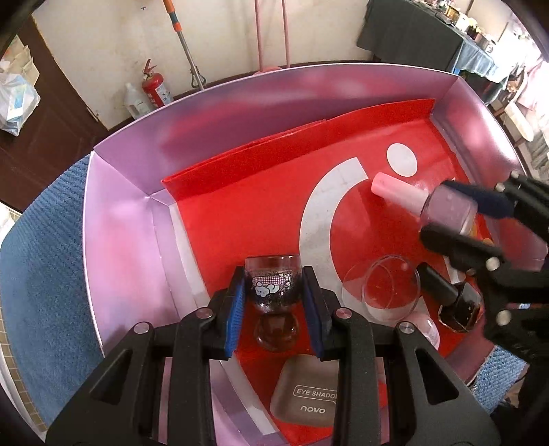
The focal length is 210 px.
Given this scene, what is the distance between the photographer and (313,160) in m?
0.15

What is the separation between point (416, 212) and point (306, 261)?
77 mm

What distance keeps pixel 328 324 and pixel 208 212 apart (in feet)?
0.34

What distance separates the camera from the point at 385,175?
0.413ft

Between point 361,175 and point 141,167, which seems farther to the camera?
point 361,175

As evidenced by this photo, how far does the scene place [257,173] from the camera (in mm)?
146

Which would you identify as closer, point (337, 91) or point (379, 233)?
point (337, 91)

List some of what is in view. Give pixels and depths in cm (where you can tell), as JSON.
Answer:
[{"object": "beige compact", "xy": [305, 398], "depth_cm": 8.6}, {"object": "shallow pink-walled box", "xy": [124, 213], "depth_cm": 10.3}, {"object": "small dark glittery bottle", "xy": [273, 288], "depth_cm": 10.0}, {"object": "dark nail-polish bottle", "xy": [453, 302]}, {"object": "pale pink cap", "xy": [395, 189], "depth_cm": 11.8}, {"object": "clear round dish", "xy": [381, 292]}]

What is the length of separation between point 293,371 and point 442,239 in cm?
10.7

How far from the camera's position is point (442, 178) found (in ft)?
0.48

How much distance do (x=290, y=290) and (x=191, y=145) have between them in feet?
0.33

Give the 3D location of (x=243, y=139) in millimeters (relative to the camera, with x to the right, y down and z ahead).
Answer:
(-18, -51, 129)

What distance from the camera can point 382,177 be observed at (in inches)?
4.96

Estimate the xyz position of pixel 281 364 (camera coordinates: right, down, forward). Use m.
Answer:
(0.006, 0.092, 0.111)

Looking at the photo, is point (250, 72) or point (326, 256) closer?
point (326, 256)

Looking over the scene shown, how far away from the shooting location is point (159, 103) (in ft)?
3.05

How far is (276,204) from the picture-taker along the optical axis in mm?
141

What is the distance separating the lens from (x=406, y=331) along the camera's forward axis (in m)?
0.06
